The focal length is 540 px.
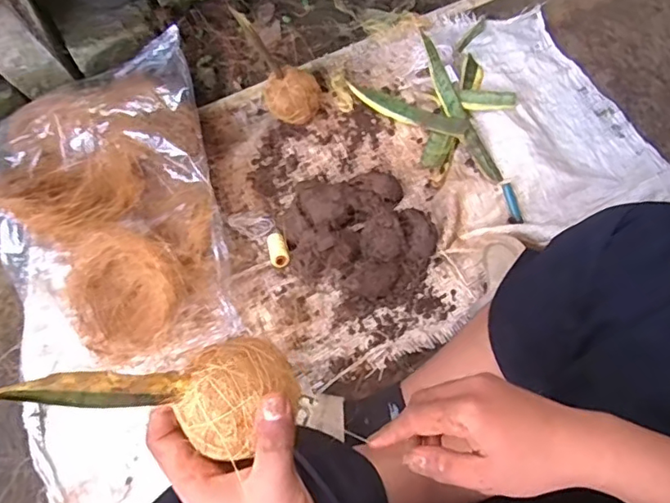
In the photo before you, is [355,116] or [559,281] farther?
[355,116]

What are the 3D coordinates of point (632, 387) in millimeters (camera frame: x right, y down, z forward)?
(268, 121, 468)

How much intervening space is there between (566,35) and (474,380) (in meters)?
0.67

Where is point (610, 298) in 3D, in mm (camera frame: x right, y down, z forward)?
(254, 43, 477)

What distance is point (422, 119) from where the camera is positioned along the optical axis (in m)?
0.81

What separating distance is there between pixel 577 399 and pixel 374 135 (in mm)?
484

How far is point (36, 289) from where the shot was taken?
79.1 cm

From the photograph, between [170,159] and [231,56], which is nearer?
[170,159]

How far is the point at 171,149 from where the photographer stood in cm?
75.5

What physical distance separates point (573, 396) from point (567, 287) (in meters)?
0.10

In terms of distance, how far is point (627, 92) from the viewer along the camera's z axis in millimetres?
793

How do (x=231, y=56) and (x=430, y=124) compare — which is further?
(x=231, y=56)

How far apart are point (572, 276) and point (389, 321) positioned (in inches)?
11.15

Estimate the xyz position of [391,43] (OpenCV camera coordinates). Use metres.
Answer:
(0.094, -0.336, 0.852)

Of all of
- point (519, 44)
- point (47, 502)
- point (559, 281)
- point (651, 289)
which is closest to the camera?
point (651, 289)

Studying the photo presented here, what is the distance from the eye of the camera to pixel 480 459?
36.7 cm

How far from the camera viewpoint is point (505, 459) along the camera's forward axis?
36.0 centimetres

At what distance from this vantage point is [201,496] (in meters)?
0.34

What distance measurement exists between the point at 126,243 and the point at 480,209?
0.47 meters

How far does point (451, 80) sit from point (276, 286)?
407 mm

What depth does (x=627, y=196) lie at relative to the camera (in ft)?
2.35

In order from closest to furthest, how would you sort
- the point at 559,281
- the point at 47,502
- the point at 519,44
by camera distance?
1. the point at 559,281
2. the point at 47,502
3. the point at 519,44

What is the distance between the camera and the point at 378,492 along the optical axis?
531mm
